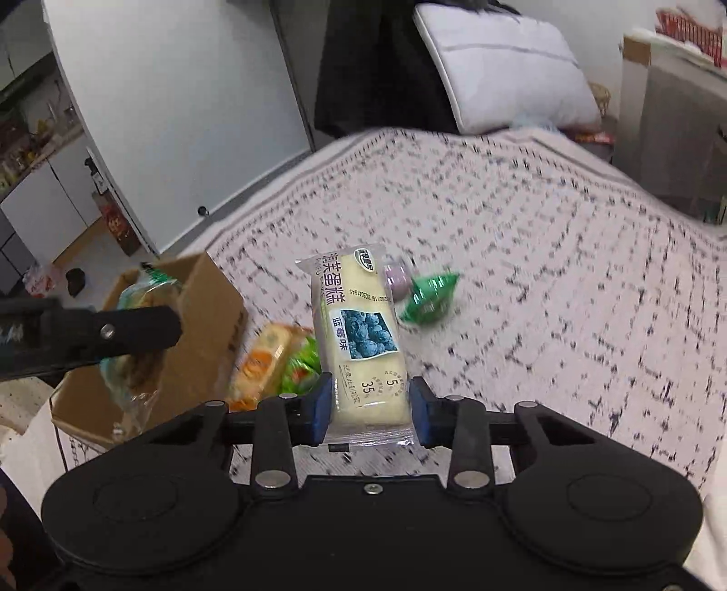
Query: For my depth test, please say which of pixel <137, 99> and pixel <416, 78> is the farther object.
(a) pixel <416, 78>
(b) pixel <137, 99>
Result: b
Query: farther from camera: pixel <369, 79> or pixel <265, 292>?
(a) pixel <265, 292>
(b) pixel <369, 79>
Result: b
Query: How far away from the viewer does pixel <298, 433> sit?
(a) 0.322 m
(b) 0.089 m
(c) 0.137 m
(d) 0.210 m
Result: b
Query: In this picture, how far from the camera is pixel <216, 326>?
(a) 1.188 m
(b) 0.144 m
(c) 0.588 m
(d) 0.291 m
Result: d
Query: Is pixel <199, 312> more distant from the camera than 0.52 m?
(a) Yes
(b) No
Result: b
